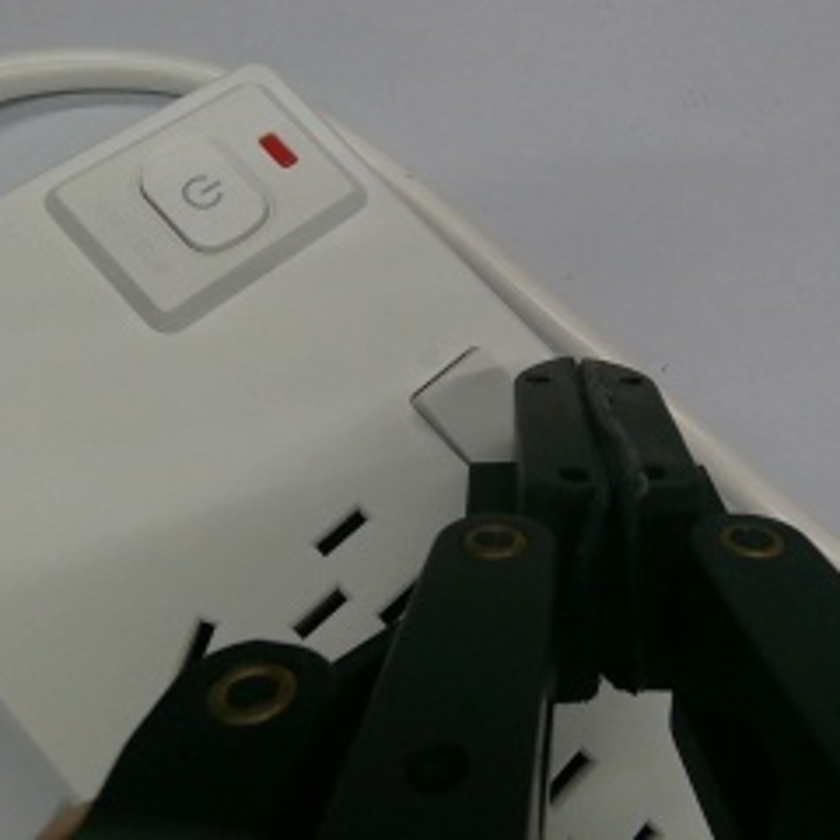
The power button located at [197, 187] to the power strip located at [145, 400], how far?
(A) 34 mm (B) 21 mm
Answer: (A) 34 mm
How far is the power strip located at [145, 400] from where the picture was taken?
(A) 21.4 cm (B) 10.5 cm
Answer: (B) 10.5 cm
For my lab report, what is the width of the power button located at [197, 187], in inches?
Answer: 0.5 in
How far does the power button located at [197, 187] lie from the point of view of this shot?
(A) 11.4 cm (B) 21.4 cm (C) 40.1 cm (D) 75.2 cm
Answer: (A) 11.4 cm
